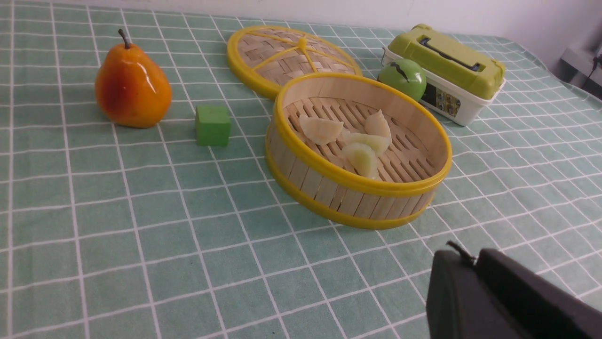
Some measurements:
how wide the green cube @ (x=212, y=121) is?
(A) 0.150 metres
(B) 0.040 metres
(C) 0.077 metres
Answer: B
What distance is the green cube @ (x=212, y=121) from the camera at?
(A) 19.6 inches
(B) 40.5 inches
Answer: A
